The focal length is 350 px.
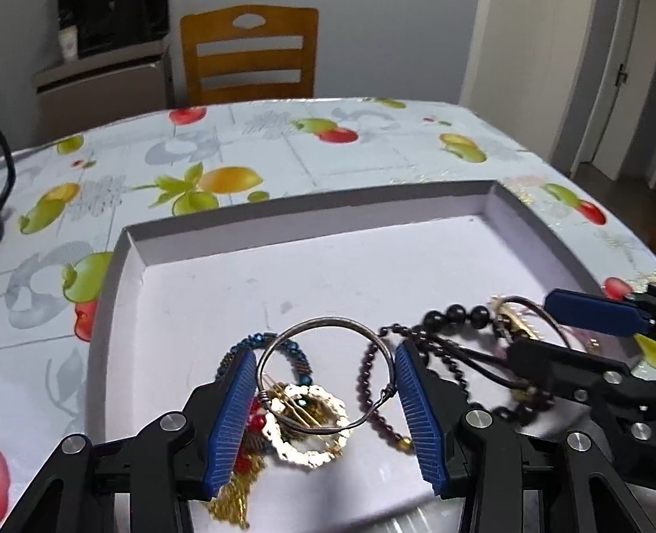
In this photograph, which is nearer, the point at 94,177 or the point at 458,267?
the point at 458,267

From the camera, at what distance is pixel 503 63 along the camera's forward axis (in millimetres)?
1468

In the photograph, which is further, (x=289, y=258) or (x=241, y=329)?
(x=289, y=258)

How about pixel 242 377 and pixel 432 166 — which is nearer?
pixel 242 377

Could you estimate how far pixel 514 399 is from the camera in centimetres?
16.8

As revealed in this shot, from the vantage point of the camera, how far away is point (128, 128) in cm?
40.2

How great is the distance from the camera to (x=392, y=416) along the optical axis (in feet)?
0.53

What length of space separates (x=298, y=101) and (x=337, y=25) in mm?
909

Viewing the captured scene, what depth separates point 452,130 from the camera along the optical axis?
458 mm

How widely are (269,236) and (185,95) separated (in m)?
1.12

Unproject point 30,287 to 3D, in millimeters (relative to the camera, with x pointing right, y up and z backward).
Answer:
(-231, -16, -201)

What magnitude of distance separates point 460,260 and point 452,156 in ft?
0.65

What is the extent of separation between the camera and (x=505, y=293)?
22.6 centimetres

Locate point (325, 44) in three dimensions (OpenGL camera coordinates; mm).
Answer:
(-9, 841, -1149)

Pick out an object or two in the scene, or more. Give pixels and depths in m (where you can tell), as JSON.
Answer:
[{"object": "silver wire bangle", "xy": [328, 322]}, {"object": "gold brooch", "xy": [307, 453], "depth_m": 0.144}, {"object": "grey tray", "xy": [305, 215], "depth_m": 0.240}, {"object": "blue bead bracelet", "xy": [297, 349]}, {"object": "wooden chair", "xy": [250, 54], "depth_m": 0.901}]

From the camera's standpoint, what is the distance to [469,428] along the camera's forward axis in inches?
2.83

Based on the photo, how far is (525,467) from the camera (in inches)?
2.44

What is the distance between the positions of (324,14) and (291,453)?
1371 mm
